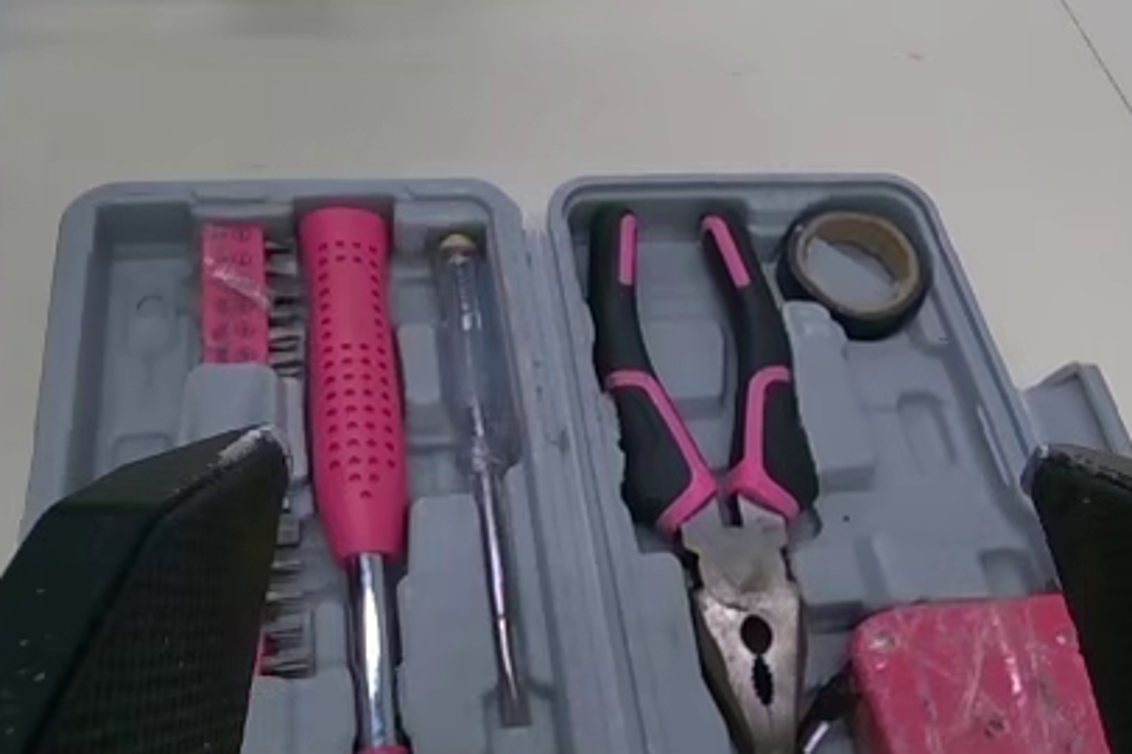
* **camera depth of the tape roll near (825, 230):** 32.4 cm
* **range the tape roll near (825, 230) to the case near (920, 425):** 6.5 cm
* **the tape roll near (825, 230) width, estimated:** 4.3 cm
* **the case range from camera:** 30.2 cm
